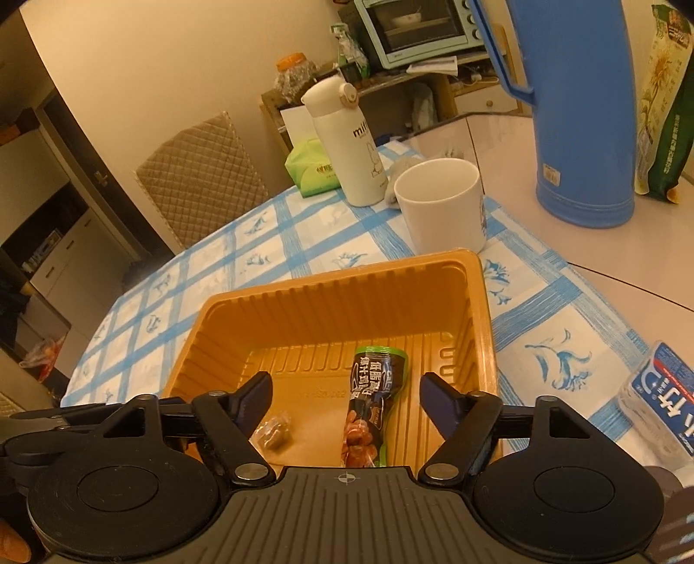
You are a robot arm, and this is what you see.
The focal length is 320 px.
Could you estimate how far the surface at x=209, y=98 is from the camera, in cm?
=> About 104.8cm from the camera.
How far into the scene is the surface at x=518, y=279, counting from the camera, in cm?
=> It's roughly 27.6cm from the lens.
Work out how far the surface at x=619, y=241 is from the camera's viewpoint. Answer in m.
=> Approximately 0.249m.
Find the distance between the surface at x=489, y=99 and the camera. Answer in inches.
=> 36.8in.
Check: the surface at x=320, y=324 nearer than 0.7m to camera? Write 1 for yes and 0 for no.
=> 1
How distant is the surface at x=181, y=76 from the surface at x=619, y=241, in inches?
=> Approximately 57.2in.
